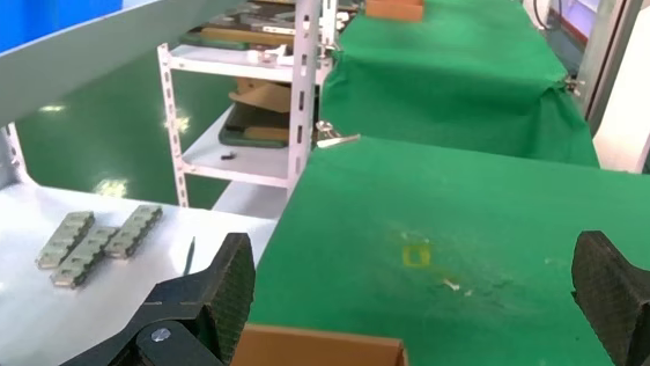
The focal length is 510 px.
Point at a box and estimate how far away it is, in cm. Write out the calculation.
Pixel: (391, 5)
Edge pixels: (365, 1), (423, 7)
Apparent size = sqrt((423 - 365)^2 + (7 - 1)^2) = 58 px
True size: about 17.4 cm
Depth = focal length * true size / apparent size = 510 * 17.4 / 58 = 153.0 cm
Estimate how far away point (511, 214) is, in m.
0.648
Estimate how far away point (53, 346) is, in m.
0.542
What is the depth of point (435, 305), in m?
0.497
